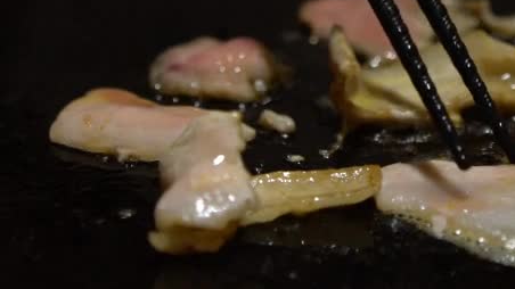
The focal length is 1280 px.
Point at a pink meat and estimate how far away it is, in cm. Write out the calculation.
Position in the image: (121, 124)
Endpoints: (52, 124), (206, 113)
Size in the image = sqrt((206 - 52)^2 + (124 - 113)^2) = 154 px
Real size ≈ 3.8 cm
Depth = focal length * real size / size in the image = 1280 * 3.8 / 154 = 31.6 cm
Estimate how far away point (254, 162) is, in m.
0.312
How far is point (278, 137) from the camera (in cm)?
32.3
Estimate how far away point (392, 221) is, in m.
0.292
